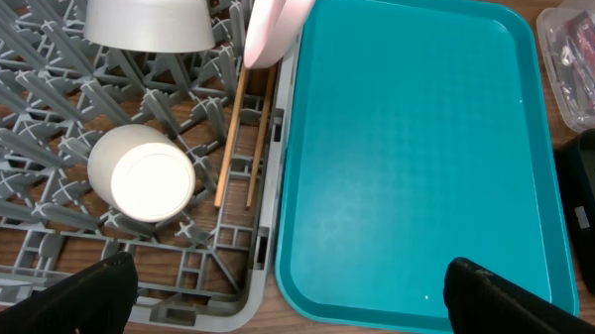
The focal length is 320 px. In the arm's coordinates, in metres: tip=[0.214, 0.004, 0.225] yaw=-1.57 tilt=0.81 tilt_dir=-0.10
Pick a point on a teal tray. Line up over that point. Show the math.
Teal tray: pixel (420, 186)
Going straight down, the gripper lands at: (271, 272)
Gap right in the image ~ 0.166 m
Gap up in the image ~ 0.089 m
Image right, in the arm's axes = (cos(yaw), sin(yaw)) = (cos(-1.57), sin(-1.57)) = (0.001, -1.000)
Image up, in the arm's axes = (-sin(yaw), cos(yaw)) = (1.000, 0.001)
Move = gap right * image right + gap up * image up = 0.166 * (0.001, -1.000) + 0.089 * (1.000, 0.001) = (0.089, -0.166) m
Goal = tip + move = (0.214, 0.004) + (0.089, -0.166) = (0.303, -0.162) m
Distance to move = sqrt(0.089**2 + (-0.166)**2) = 0.188 m
Lined up already (within 0.02 m)? 0.188 >= 0.02, so no
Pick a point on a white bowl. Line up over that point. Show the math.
White bowl: pixel (147, 17)
Going straight down, the gripper lands at: (271, 272)
Gap right in the image ~ -0.106 m
Gap up in the image ~ 0.193 m
Image right, in the arm's axes = (cos(yaw), sin(yaw)) = (cos(-1.57), sin(-1.57)) = (0.001, -1.000)
Image up, in the arm's axes = (-sin(yaw), cos(yaw)) = (1.000, 0.001)
Move = gap right * image right + gap up * image up = -0.106 * (0.001, -1.000) + 0.193 * (1.000, 0.001) = (0.193, 0.106) m
Goal = tip + move = (0.214, 0.004) + (0.193, 0.106) = (0.407, 0.110) m
Distance to move = sqrt(0.193**2 + 0.106**2) = 0.220 m
Lined up already (within 0.02 m)? 0.220 >= 0.02, so no
